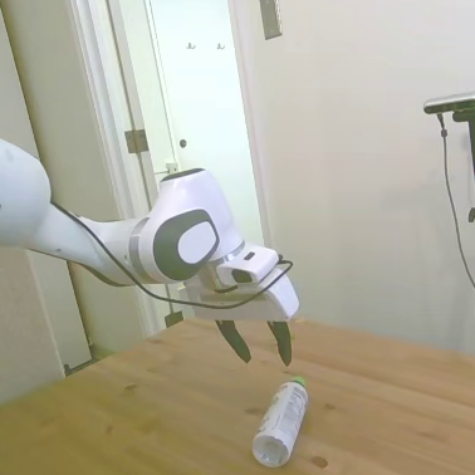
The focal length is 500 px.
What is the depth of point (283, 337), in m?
0.799
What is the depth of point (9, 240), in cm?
50.0
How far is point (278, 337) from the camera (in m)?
0.791
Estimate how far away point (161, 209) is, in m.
0.667
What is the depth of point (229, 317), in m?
0.813
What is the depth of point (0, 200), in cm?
46.4
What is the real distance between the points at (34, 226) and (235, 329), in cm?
41.2
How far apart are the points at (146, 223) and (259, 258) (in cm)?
17.2
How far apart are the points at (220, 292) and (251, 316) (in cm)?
6.3
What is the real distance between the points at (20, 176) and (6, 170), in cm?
1.4
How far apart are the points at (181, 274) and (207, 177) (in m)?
0.152
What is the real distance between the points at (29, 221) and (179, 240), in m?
0.185
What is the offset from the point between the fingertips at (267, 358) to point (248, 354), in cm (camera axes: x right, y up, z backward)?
-3.4, 0.2, -2.0
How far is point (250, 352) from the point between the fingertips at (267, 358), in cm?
4.0
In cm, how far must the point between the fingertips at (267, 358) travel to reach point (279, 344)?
6.5
